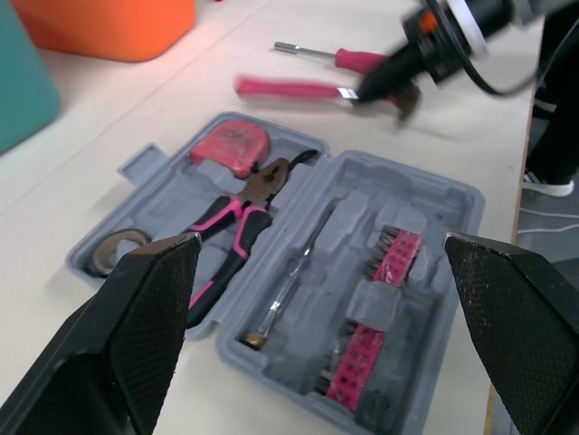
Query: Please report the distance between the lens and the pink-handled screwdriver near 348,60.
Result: 42.3 centimeters
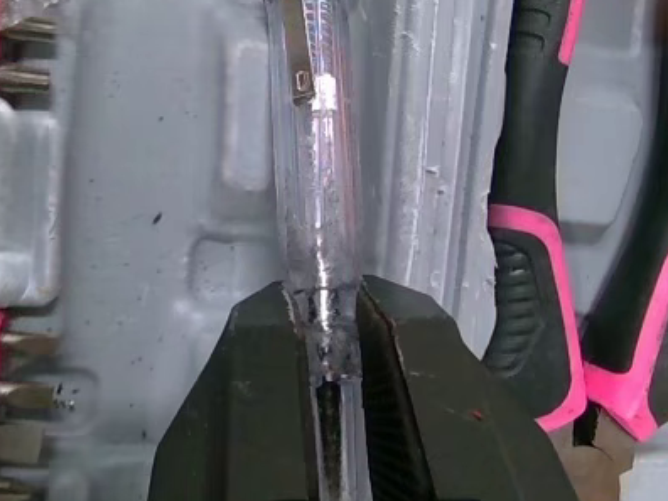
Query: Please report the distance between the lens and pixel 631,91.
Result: 14.1 centimeters
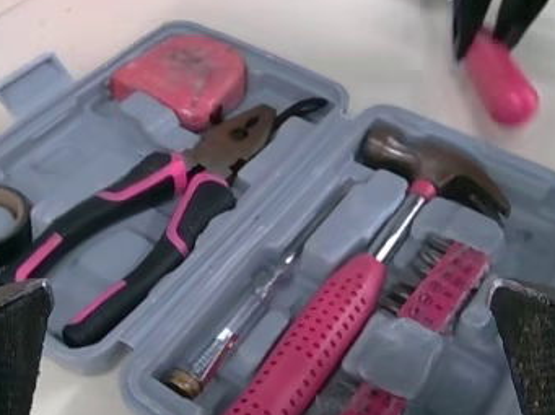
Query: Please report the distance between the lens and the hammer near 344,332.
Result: 24.5 centimeters
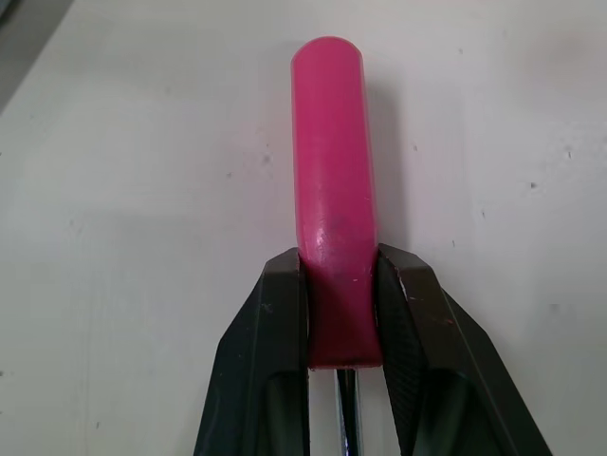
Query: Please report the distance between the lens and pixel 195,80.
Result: 11.4 centimeters
